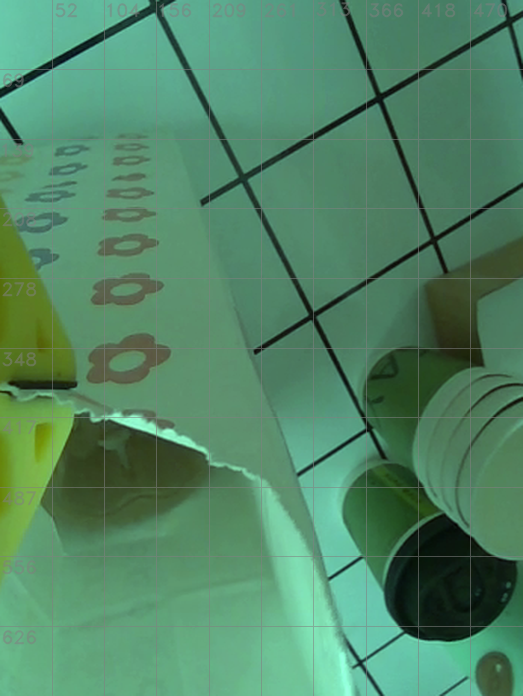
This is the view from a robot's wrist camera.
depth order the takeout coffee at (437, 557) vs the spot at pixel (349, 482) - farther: the spot at pixel (349, 482)
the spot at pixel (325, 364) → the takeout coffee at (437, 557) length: 14.5 centimeters
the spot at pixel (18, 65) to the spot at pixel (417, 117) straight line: 23.6 centimeters
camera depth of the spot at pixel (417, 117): 38.7 centimeters
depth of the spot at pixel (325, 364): 41.5 centimeters
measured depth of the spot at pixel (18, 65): 31.5 centimeters
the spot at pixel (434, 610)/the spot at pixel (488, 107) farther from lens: the spot at pixel (488, 107)
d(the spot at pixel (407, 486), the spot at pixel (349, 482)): 5.5 centimeters
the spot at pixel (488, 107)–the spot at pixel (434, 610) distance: 32.2 centimeters
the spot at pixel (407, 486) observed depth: 39.4 centimeters
